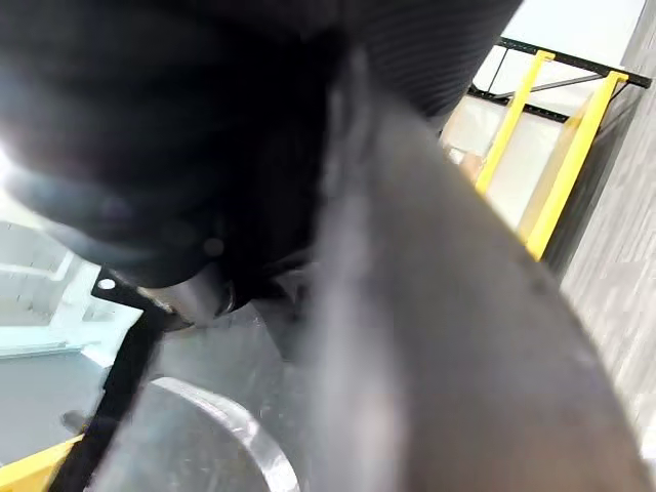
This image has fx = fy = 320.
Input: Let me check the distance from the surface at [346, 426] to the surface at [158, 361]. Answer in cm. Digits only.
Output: 8.4
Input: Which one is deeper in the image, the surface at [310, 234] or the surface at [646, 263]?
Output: surface at [646, 263]
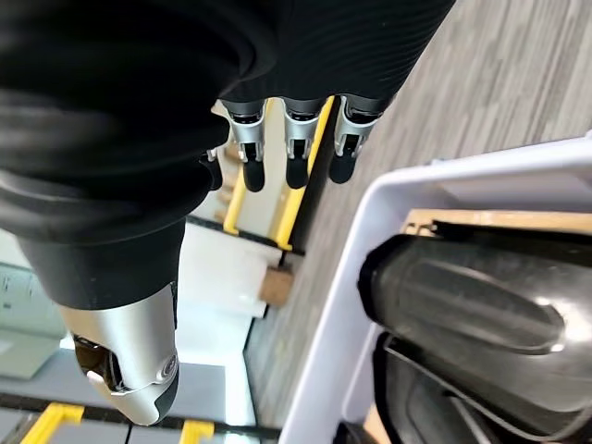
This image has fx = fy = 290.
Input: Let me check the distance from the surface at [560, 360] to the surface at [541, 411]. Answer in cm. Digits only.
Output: 3.4
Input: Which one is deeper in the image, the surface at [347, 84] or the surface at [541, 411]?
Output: surface at [541, 411]
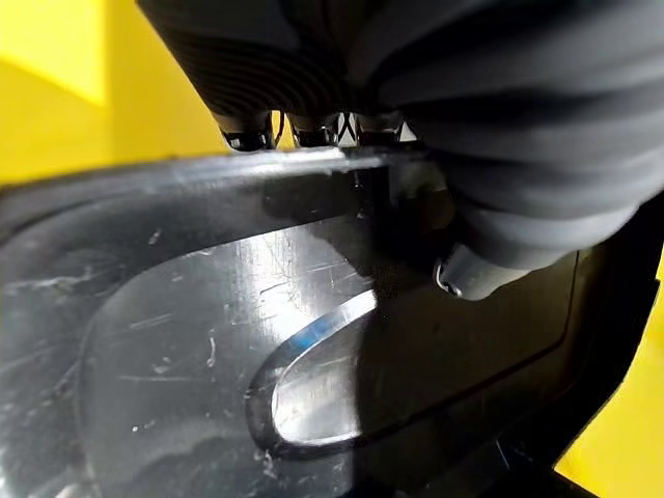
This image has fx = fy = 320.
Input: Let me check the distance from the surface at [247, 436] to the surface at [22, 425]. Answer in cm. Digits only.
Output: 6.2
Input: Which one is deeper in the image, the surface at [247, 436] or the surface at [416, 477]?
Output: surface at [416, 477]
